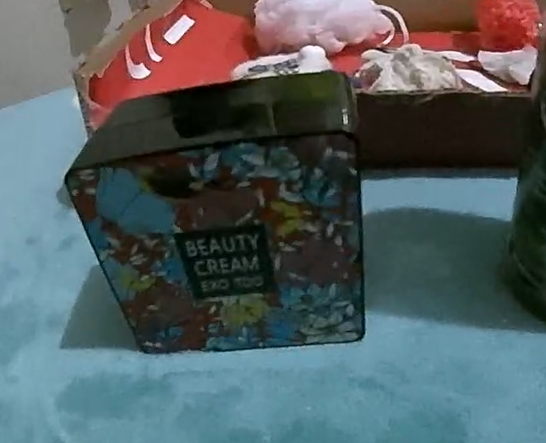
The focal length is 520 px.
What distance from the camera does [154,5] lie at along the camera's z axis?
308mm

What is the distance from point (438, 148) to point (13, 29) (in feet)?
4.80

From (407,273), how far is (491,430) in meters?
0.06

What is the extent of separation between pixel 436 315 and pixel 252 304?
55 mm

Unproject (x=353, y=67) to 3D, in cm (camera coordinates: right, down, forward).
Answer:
(5.0, -10.7, 34.1)

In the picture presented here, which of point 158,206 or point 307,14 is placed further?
point 307,14

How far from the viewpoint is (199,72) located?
0.32 meters

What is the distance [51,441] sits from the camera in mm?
128

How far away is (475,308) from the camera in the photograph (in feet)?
0.48

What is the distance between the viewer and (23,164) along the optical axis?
1.007 ft

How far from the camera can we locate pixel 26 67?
4.449 ft

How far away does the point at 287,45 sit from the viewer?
14.13 inches

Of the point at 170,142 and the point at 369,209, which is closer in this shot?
the point at 170,142

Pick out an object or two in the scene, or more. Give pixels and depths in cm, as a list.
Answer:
- floral tin (228, 221): 12.1 cm
- pale crumpled cloth (414, 69): 25.8 cm
- white bath pouf (313, 3): 33.7 cm
- red pouf (509, 12): 32.5 cm
- teal mat (368, 424): 11.9 cm

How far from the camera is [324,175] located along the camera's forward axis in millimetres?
112

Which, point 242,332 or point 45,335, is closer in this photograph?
point 242,332

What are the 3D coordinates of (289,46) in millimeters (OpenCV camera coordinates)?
(7, -127, 361)

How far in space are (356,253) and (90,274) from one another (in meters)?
0.11
